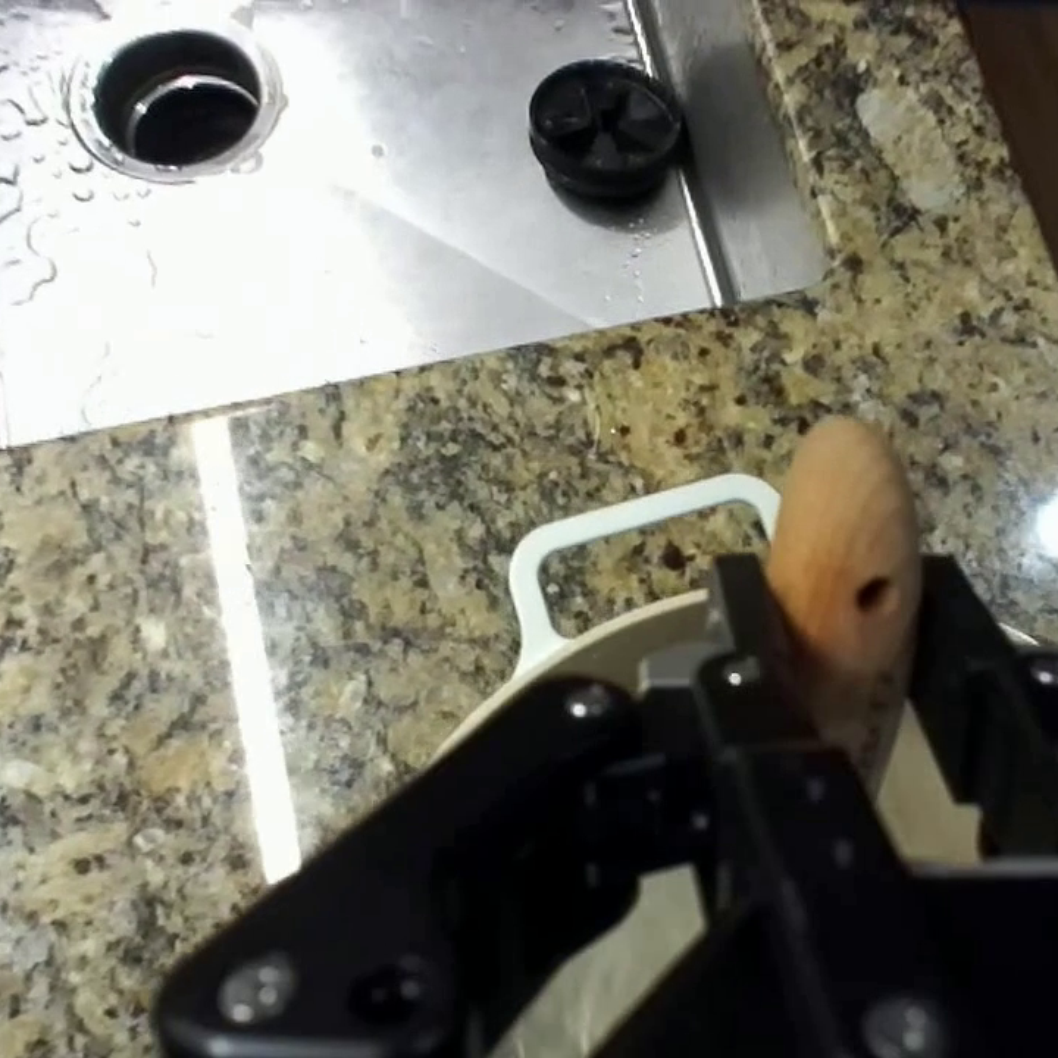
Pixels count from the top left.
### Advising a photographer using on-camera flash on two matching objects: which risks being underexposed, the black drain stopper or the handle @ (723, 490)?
The black drain stopper.

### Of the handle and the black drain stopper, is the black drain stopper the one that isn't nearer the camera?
Yes.

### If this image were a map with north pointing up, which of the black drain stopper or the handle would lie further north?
The black drain stopper.

